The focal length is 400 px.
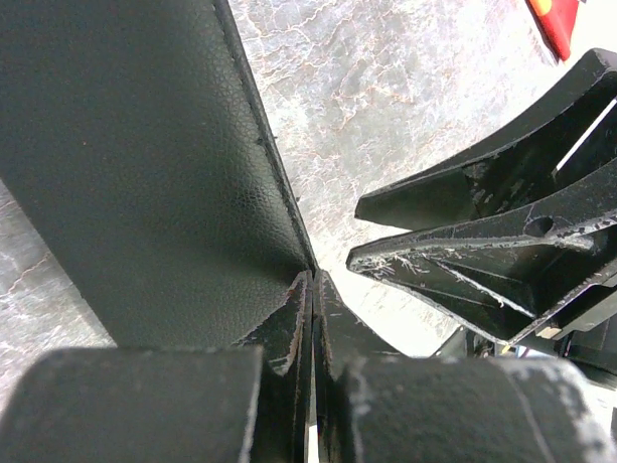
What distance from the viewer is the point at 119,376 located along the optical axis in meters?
0.033

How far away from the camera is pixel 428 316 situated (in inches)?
14.31

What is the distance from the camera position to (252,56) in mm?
199

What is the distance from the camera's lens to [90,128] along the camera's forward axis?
0.131 metres

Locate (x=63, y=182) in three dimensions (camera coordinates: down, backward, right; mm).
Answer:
(-17, -138, -85)

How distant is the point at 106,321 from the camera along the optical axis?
165 mm

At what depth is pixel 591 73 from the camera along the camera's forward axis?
5.81 inches

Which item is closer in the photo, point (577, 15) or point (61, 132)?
point (61, 132)

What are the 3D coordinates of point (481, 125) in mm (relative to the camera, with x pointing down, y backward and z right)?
(-103, -378, 168)

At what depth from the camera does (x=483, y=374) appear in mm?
33

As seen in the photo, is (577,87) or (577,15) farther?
(577,15)

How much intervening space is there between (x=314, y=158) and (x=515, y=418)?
216 millimetres

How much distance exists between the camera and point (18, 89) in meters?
0.124

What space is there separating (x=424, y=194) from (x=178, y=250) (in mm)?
116

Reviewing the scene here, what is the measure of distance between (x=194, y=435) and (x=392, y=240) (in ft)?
0.472

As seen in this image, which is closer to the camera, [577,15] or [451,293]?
[451,293]

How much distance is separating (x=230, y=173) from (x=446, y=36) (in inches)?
10.20

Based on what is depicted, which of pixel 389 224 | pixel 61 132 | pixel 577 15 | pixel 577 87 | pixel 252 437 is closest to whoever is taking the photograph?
pixel 252 437

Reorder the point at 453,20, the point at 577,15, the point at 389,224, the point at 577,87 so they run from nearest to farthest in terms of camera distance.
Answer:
the point at 577,87 < the point at 389,224 < the point at 453,20 < the point at 577,15

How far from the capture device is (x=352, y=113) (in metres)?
0.255

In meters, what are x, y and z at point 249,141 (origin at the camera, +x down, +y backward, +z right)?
(-0.032, -0.140, -0.021)

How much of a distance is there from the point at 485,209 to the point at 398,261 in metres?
0.061

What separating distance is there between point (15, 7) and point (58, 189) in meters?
0.056
